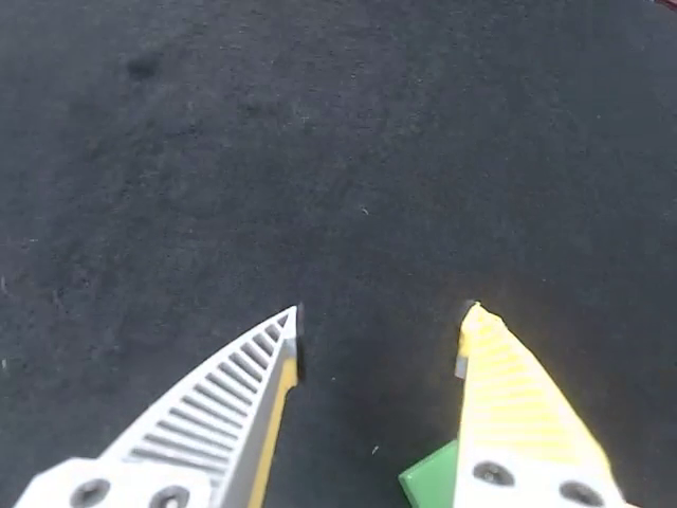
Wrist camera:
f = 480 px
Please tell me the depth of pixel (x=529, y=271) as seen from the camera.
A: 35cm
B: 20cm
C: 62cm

B

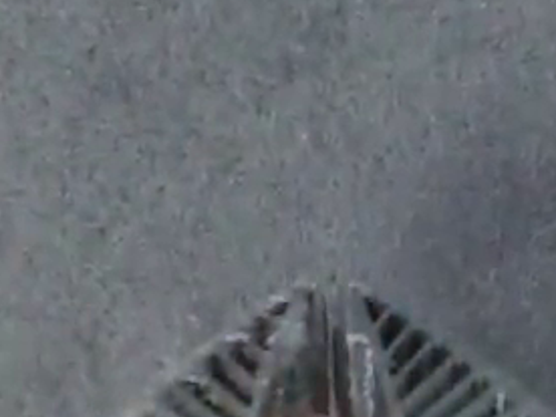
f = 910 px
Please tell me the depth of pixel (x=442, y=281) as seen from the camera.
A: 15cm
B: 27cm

A

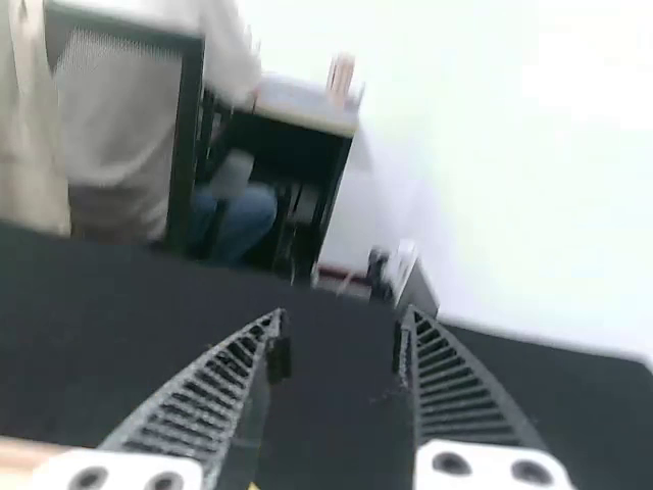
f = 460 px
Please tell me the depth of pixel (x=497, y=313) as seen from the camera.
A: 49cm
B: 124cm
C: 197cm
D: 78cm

B

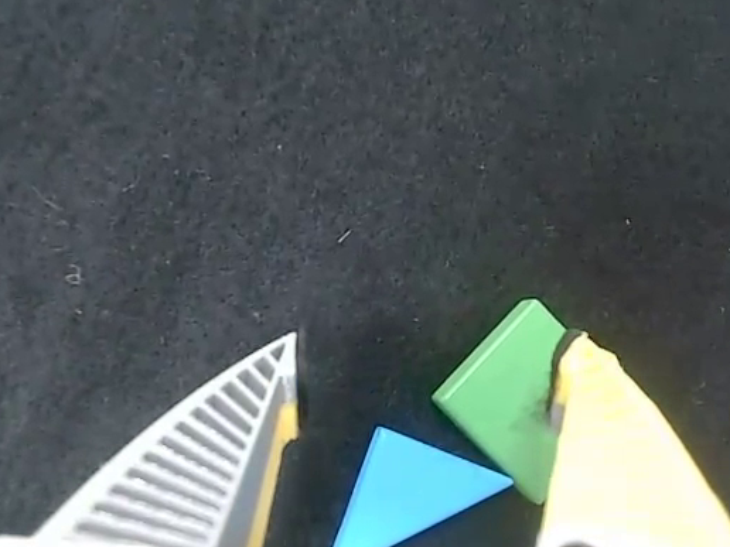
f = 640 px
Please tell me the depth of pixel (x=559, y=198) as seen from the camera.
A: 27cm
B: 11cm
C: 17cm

C

